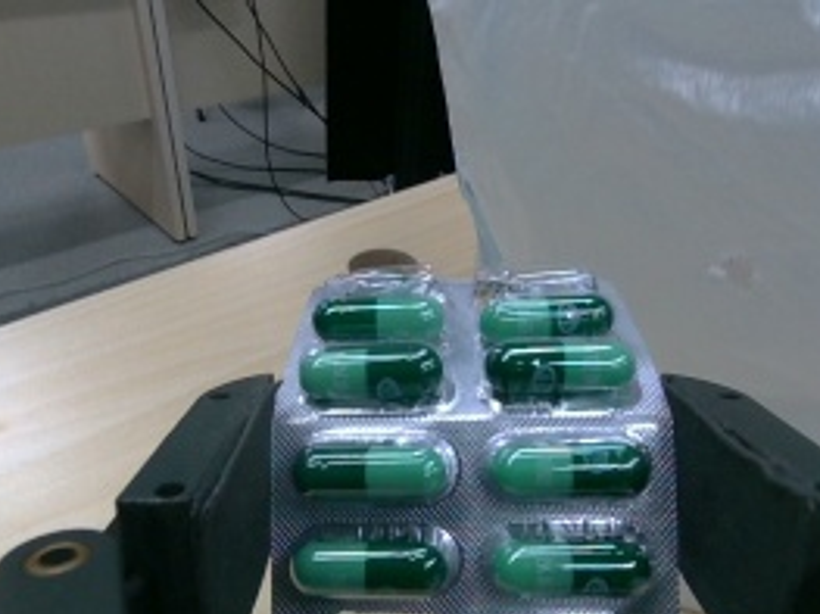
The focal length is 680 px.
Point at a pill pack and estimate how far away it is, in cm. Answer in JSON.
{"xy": [472, 546], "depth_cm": 9.0}
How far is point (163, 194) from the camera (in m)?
1.685
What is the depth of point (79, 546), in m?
0.068
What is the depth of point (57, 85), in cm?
134.7
